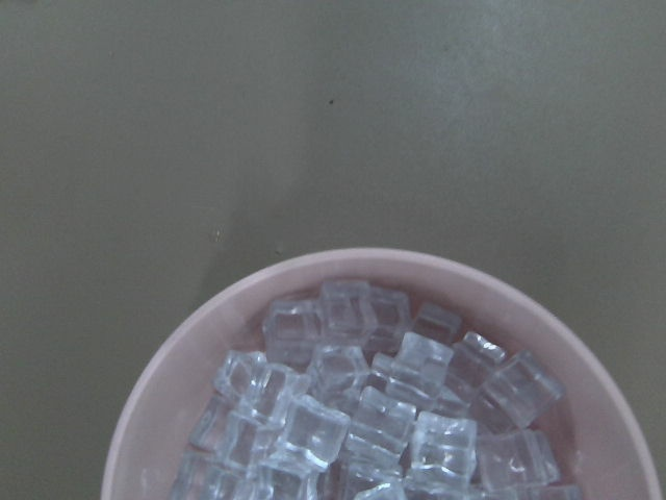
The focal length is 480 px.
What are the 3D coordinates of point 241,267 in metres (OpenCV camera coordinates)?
(-0.054, 0.011, 0.281)

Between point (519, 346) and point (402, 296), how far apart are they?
54 mm

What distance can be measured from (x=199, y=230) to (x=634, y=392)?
257mm

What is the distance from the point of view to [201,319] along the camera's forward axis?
188 mm

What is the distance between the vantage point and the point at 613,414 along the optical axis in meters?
0.170

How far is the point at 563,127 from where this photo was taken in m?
0.270

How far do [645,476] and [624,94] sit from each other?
20.4 centimetres

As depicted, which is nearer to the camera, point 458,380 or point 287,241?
point 458,380

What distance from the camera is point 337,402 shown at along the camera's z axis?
0.210 m

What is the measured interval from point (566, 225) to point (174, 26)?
0.262 meters

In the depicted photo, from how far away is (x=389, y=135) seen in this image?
27.9 centimetres

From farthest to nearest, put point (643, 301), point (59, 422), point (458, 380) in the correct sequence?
point (59, 422), point (643, 301), point (458, 380)

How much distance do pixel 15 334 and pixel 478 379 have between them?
10.60 inches

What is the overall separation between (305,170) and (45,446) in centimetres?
22.4

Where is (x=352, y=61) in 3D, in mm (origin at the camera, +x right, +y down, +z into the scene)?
(11, -111, 285)

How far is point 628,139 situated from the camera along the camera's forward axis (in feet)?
0.874

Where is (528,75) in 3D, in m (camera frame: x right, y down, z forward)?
(0.111, -0.099, 0.275)

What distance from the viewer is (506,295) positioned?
184 millimetres

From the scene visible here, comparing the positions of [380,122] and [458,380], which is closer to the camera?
[458,380]

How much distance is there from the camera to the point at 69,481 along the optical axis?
0.280m

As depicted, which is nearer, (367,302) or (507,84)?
(367,302)

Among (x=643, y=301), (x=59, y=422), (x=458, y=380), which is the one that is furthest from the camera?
(x=59, y=422)

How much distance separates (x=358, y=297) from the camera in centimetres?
21.5
